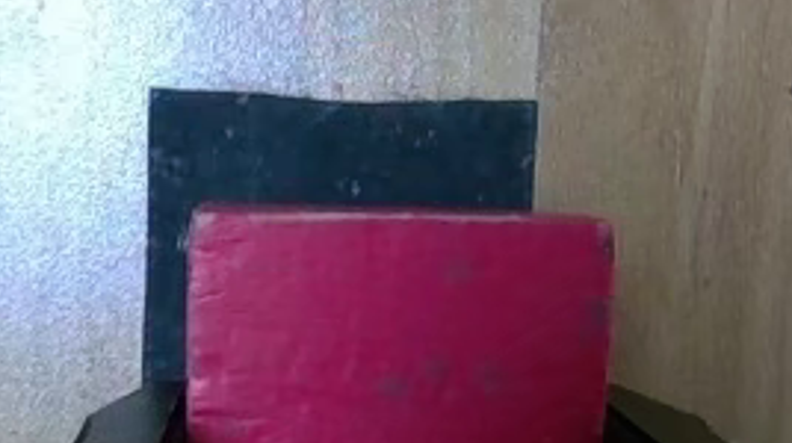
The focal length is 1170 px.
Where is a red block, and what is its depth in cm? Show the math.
Location: (397, 367)
Edge pixels: (190, 416), (601, 416)
Size in the image = 601 - 190 = 411 px
Physical size ≈ 3.8 cm
Distance from the camera = focal length · physical size / size in the image = 1170 · 3.8 / 411 = 10.8 cm
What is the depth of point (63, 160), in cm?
15.0
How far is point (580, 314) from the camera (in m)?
0.108
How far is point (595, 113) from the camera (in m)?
0.148
